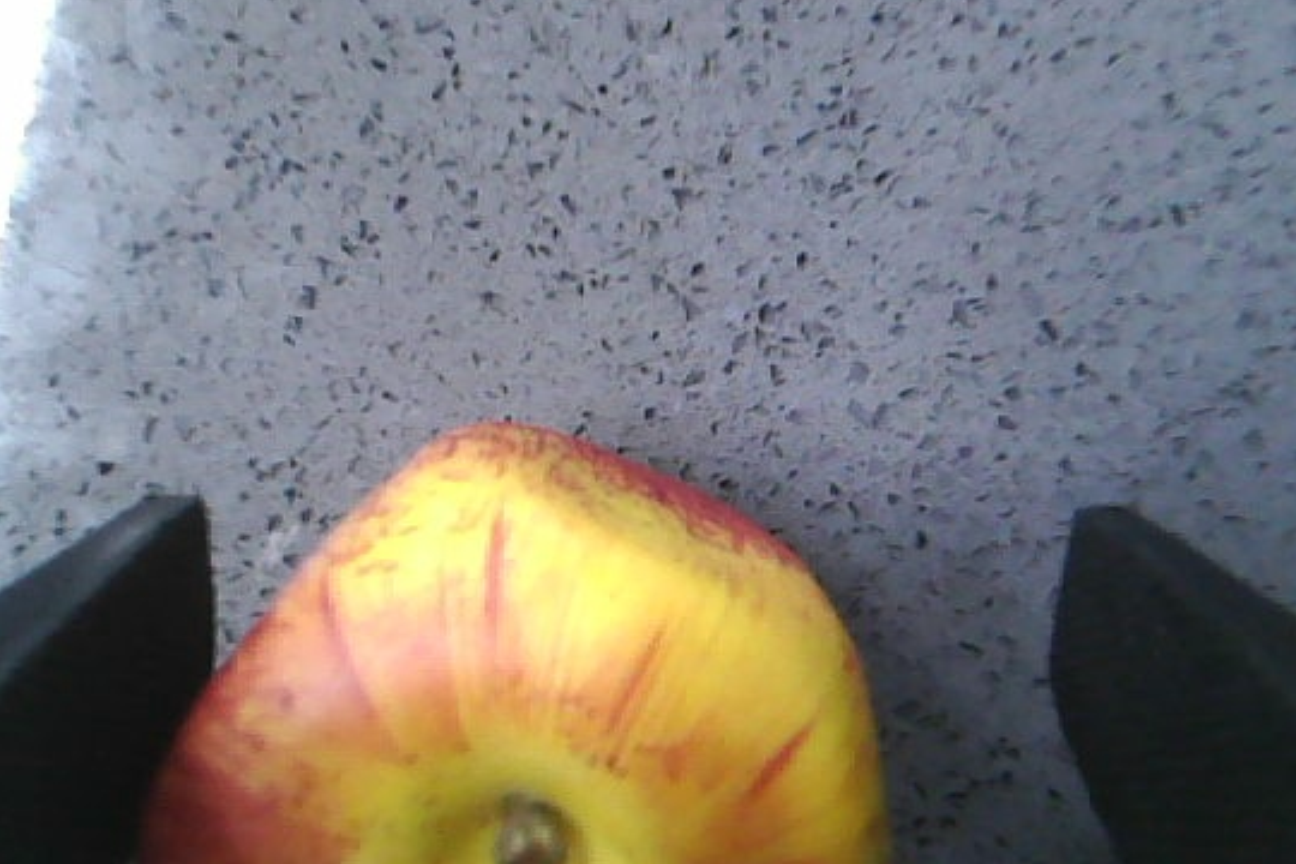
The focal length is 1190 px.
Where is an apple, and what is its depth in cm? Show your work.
Location: (548, 678)
Endpoints: (229, 663), (860, 663)
Size in pixels = 860 - 229 = 631 px
Real size: about 5.5 cm
Depth = focal length * real size / size in pixels = 1190 * 5.5 / 631 = 10.4 cm
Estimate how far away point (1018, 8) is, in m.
0.175
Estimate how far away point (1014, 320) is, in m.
0.169
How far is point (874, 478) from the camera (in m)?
0.165
